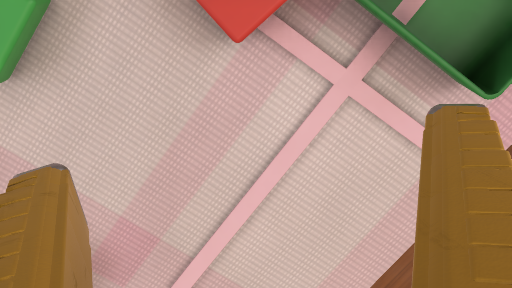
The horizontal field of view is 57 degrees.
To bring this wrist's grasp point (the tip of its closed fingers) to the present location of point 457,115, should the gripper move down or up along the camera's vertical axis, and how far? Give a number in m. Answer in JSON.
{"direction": "up", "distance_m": 0.018}

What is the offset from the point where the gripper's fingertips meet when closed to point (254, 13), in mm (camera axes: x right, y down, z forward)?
(1, -100, 161)

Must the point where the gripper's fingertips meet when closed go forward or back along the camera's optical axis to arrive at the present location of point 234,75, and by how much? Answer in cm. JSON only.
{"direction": "forward", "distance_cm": 21.2}

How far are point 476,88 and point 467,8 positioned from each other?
2.67 inches

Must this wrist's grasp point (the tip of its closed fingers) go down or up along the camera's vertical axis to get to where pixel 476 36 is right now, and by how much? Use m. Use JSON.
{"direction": "up", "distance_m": 0.092}

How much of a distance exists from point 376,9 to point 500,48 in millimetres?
119

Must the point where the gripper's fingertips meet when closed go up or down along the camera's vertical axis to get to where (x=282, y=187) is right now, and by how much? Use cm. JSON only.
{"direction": "down", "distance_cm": 2.9}

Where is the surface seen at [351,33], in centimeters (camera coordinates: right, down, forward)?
(7.4, -8.6, 36.8)

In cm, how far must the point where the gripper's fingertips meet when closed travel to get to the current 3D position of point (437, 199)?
7.7

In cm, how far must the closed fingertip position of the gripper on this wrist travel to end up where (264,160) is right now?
23.9

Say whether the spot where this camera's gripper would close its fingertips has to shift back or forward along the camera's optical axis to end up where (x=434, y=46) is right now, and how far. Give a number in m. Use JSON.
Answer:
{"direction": "forward", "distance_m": 0.199}

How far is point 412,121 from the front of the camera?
390mm

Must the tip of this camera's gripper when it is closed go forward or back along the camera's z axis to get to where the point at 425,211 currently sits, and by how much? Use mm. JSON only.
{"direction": "back", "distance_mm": 66}

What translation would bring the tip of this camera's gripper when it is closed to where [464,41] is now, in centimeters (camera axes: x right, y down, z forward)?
(16.4, -8.9, 19.8)

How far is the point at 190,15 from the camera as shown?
1.189 feet

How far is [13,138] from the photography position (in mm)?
399

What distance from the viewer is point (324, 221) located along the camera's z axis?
1.409ft

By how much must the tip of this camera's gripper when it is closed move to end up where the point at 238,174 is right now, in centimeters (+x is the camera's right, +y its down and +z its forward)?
(-1.3, 1.7, 24.4)

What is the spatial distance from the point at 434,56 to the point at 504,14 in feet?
0.275

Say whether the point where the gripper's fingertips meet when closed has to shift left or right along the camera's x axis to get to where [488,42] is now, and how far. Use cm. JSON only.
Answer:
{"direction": "right", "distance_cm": 18.2}
